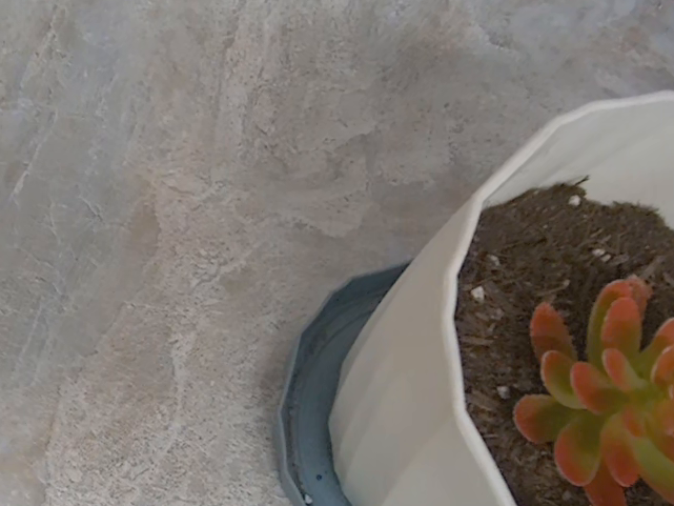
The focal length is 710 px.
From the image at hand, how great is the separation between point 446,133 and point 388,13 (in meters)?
0.064

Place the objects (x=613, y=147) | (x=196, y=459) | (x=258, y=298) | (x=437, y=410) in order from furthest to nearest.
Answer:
(x=258, y=298) → (x=196, y=459) → (x=613, y=147) → (x=437, y=410)

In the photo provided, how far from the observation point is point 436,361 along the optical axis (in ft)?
0.624

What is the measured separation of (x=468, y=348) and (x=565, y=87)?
202 millimetres

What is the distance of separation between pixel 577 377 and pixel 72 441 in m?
0.175

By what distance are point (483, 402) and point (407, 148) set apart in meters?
0.155

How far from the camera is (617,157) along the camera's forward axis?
0.256 m

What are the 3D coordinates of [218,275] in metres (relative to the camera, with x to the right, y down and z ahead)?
(-0.052, 0.009, 0.311)

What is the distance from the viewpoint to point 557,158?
0.813 feet

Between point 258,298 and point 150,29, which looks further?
point 150,29

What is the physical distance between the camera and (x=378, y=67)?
1.227ft

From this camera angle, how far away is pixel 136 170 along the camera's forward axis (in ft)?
1.032

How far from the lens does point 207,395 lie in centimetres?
29.1

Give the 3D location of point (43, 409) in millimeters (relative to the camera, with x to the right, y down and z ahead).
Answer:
(-116, 59, 264)

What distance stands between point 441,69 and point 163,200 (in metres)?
0.150

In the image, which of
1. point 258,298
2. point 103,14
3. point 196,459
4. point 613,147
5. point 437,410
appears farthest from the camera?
point 103,14

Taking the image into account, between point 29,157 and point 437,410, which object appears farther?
point 29,157

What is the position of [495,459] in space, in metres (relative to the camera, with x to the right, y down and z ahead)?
(0.045, 0.059, 0.233)

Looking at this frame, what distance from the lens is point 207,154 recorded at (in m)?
0.329

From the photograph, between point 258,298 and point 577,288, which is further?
point 258,298

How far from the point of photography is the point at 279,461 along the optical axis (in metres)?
0.287

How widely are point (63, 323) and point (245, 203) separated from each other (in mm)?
97

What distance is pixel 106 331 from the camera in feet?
0.934
